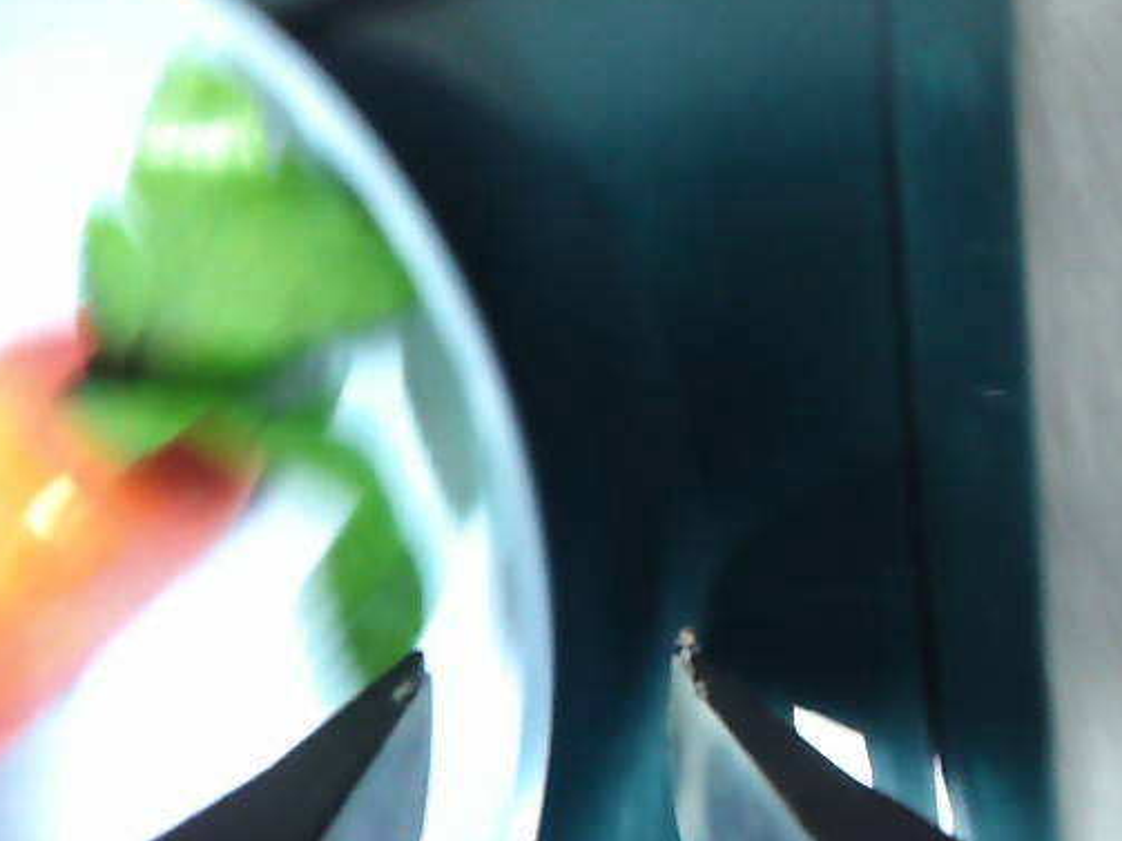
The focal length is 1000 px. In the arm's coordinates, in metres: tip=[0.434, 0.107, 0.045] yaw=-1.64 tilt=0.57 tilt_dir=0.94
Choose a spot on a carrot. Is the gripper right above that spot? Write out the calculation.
Carrot: pixel (12, 565)
Where the gripper would land: (637, 680)
Gap right in the picture ~ -0.073 m
Gap up in the picture ~ 0.016 m
Picture right, in the arm's axes = (cos(yaw), sin(yaw)) = (cos(-1.64), sin(-1.64)) = (-0.069, -0.998)
Picture up, in the arm's axes = (-sin(yaw), cos(yaw)) = (0.998, -0.069)
Move = gap right * picture right + gap up * picture up = -0.073 * (-0.069, -0.998) + 0.016 * (0.998, -0.069) = (0.021, 0.072) m
Target = tip + move = (0.434, 0.107) + (0.021, 0.072) = (0.455, 0.179) m
Distance to move = sqrt(0.021**2 + 0.072**2) = 0.075 m
Lined up (within 0.02 m)? 0.075 >= 0.02, so no
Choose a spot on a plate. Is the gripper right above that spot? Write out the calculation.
Plate: pixel (494, 623)
Where the gripper would land: (637, 680)
Gap right in the picture ~ -0.020 m
Gap up in the picture ~ 0.008 m
Picture right, in the arm's axes = (cos(yaw), sin(yaw)) = (cos(-1.64), sin(-1.64)) = (-0.069, -0.998)
Picture up, in the arm's axes = (-sin(yaw), cos(yaw)) = (0.998, -0.069)
Move = gap right * picture right + gap up * picture up = -0.020 * (-0.069, -0.998) + 0.008 * (0.998, -0.069) = (0.009, 0.019) m
Target = tip + move = (0.434, 0.107) + (0.009, 0.019) = (0.443, 0.126) m
Distance to move = sqrt(0.009**2 + 0.019**2) = 0.021 m
Lined up (within 0.02 m)? 0.021 >= 0.02, so no
